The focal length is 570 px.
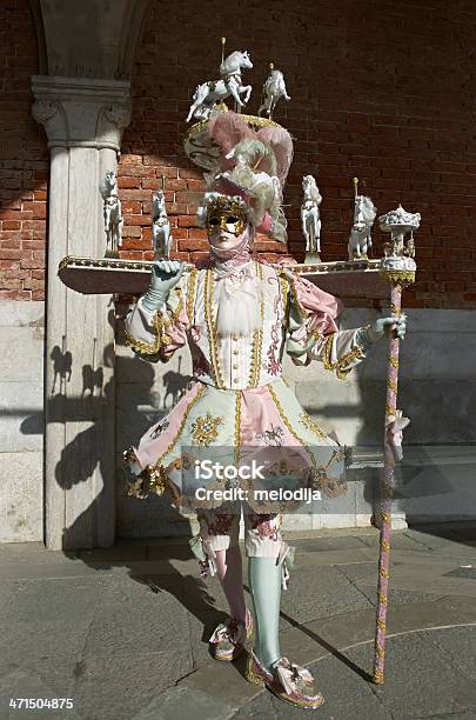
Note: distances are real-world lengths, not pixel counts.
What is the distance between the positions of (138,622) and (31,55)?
4.20 metres

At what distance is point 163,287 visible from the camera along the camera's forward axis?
8.20ft

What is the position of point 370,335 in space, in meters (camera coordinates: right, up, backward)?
(0.57, 0.10, -2.47)

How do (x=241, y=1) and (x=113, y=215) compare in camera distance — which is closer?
(x=113, y=215)

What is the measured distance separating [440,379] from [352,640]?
109 inches

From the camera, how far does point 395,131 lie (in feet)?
16.4

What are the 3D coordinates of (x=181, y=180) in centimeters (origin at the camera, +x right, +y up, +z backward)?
(-46, 148, -473)

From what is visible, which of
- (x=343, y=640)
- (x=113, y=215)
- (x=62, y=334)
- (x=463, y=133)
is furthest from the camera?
(x=463, y=133)

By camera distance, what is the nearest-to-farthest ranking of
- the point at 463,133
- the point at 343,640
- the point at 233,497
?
the point at 233,497 < the point at 343,640 < the point at 463,133

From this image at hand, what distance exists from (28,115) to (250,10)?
6.70ft

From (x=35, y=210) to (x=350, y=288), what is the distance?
2.69 m

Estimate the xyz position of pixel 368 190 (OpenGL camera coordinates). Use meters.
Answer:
(1.12, 1.46, -4.92)

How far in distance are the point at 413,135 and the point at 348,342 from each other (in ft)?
10.7

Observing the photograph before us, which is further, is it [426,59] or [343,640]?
[426,59]

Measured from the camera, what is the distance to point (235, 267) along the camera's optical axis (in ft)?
8.97

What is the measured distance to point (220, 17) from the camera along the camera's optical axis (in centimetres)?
475

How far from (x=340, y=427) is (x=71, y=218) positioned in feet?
8.94

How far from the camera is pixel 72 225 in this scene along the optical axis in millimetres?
4355

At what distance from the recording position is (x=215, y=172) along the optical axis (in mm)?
2988

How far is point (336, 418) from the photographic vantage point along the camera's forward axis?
4.82m

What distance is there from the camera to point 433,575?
3.75 meters

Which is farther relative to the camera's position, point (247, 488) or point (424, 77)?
point (424, 77)

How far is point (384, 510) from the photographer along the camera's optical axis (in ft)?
7.95
